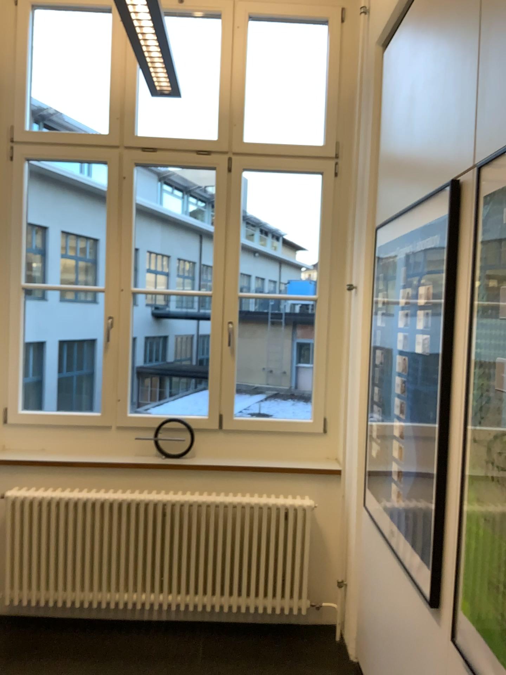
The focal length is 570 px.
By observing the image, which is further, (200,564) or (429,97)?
(200,564)

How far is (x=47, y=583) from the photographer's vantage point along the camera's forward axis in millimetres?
2969

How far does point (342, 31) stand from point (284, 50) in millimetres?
833

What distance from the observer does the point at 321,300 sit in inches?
131

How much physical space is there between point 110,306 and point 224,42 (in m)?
1.63

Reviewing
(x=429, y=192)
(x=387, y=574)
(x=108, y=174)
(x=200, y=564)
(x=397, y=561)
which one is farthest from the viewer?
(x=108, y=174)

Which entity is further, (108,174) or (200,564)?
(108,174)

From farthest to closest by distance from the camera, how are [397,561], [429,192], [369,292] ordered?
[369,292] > [397,561] > [429,192]

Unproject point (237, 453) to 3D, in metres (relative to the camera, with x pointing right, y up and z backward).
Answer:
(-0.08, -0.71, -3.24)

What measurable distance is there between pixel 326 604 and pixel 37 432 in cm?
186

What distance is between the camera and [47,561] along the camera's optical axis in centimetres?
296

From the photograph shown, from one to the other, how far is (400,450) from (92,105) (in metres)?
3.70

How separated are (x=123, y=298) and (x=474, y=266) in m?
2.20

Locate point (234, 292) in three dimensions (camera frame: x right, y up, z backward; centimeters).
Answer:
(-10, 22, -326)

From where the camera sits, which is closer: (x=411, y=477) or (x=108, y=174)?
(x=411, y=477)

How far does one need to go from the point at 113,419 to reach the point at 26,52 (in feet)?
7.02

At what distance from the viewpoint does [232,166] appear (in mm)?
3271

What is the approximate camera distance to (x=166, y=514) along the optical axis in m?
2.99

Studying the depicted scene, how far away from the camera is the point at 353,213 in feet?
9.94

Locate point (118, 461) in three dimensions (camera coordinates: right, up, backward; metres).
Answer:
(-0.75, -0.74, -3.17)

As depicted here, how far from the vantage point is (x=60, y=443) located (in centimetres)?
323

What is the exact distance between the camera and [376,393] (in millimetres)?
2404

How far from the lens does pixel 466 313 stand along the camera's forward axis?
158cm
